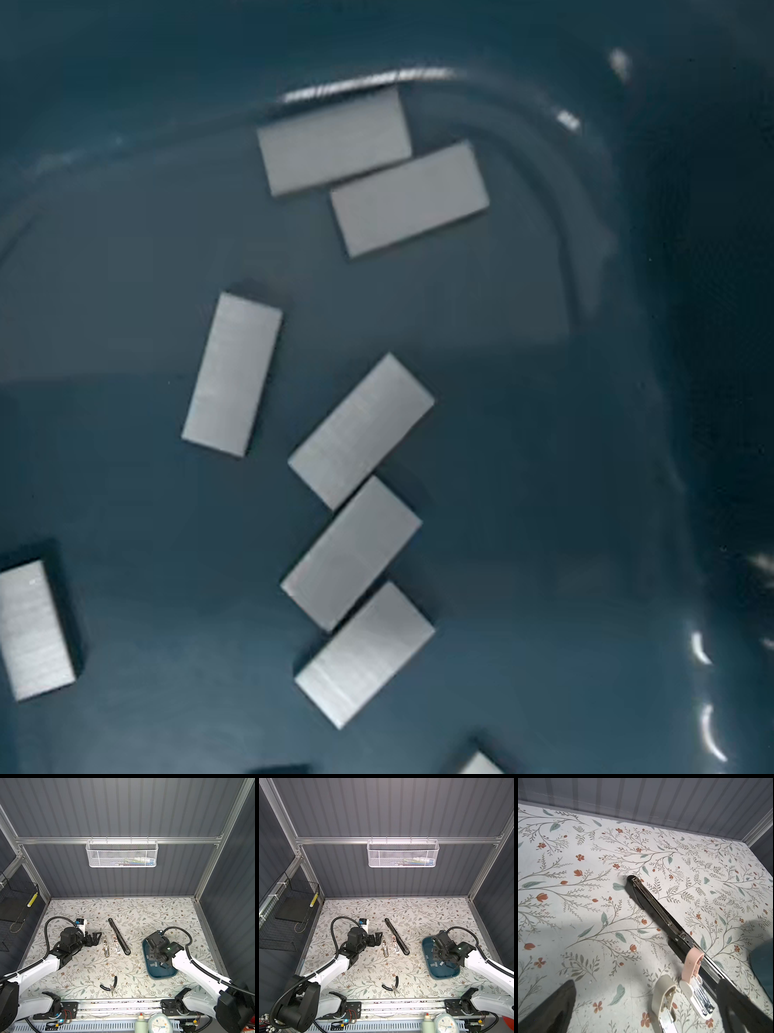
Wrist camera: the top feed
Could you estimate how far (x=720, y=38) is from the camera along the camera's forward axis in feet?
0.483

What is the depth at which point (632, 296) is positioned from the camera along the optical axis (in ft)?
0.606

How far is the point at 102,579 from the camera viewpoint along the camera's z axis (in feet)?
0.563

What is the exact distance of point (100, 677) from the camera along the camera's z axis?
171 millimetres

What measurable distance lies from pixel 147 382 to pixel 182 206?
3.2 cm

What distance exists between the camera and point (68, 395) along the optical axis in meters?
0.172

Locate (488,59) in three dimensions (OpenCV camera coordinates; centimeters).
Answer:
(1.6, -5.5, 17.8)

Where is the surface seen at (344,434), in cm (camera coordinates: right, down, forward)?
(-1.0, 0.9, 17.6)

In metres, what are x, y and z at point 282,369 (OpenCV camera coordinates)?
(-0.021, -0.003, 0.177)

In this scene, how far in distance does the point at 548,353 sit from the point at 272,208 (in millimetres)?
58

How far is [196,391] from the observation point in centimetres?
17.3

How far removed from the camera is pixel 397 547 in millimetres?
176

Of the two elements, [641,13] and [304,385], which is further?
[304,385]

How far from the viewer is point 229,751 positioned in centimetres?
17.4

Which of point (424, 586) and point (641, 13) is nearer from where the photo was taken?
point (641, 13)

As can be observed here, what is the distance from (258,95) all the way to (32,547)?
3.54 inches

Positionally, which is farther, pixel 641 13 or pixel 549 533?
pixel 549 533

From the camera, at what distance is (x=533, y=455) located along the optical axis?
184 mm

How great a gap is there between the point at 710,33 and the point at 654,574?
8.9 centimetres

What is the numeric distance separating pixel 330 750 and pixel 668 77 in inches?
4.89

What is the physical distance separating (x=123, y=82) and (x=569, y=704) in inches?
5.30
